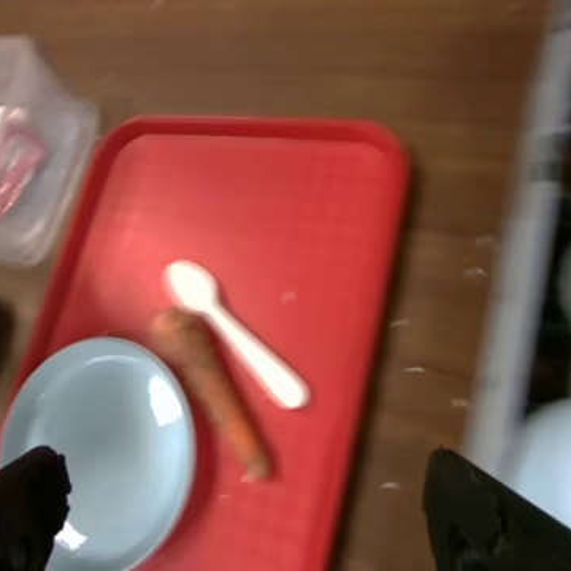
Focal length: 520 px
- hmm, the orange-brown stick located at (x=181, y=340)... left of my hand or right? Format: JSON
- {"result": "left"}
- How far does the TCP still need to travel forward to reach the level of the orange-brown stick (metres)? Format: JSON
- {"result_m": 0.264}
